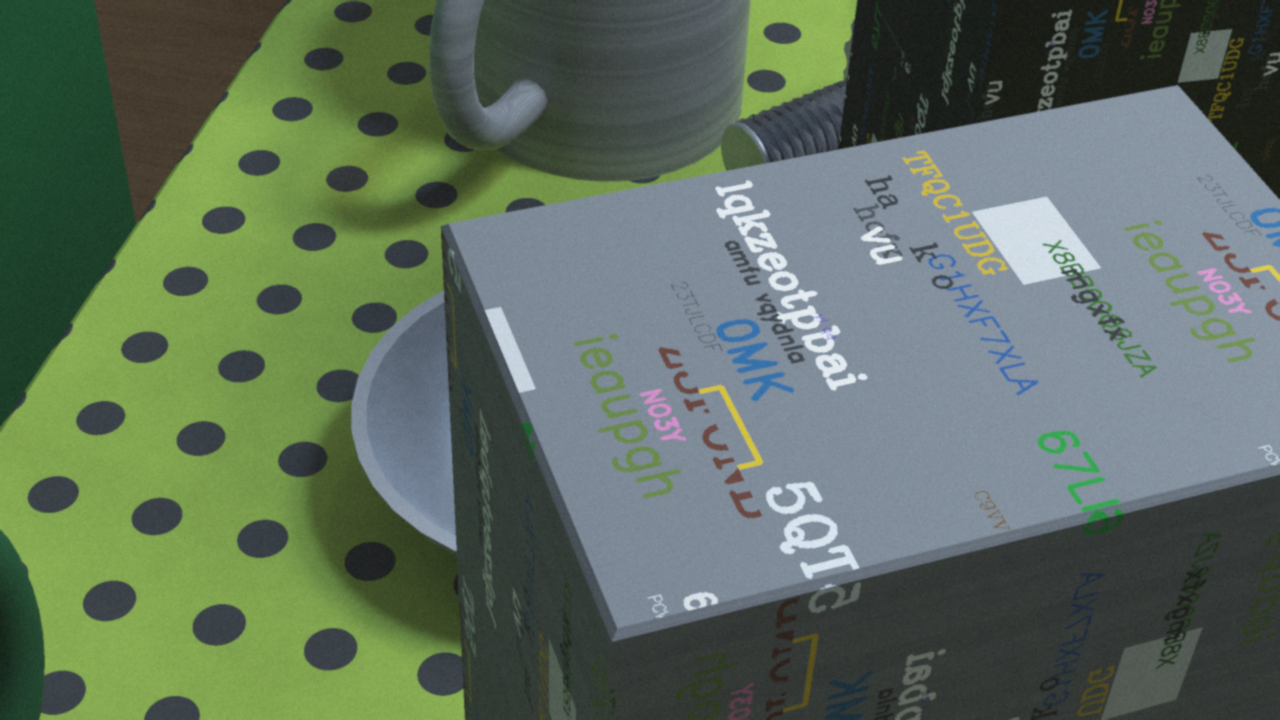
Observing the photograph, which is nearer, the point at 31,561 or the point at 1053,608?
the point at 1053,608

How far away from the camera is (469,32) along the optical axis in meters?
0.431

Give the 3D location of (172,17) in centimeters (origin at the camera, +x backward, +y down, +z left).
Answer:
(-192.4, -33.3, 45.5)

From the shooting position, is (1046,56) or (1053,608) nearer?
(1053,608)

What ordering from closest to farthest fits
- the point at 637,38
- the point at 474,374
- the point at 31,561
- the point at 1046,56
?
the point at 474,374
the point at 1046,56
the point at 31,561
the point at 637,38

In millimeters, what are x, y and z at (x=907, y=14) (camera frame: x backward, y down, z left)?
(-360, -63, -49)

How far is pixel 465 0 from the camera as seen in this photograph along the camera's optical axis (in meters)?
0.427

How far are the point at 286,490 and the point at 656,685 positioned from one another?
0.231m

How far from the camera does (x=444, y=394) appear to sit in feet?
1.383

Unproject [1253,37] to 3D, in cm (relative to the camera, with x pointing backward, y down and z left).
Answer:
(-33.2, -5.4, -10.3)

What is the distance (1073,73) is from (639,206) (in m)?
0.123

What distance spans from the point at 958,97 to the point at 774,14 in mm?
215

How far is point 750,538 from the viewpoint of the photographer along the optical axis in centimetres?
19.7

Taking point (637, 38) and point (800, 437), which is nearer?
point (800, 437)

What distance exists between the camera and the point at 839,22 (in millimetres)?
545

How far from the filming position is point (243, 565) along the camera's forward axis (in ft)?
1.307

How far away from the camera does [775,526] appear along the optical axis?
198mm

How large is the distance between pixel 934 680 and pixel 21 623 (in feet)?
0.537

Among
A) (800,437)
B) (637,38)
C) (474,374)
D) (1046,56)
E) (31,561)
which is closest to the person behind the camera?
(800,437)

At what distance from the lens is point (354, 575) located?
398 mm

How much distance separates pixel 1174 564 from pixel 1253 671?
0.101 ft

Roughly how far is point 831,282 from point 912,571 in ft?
0.137

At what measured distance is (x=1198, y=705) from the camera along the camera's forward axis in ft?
0.772
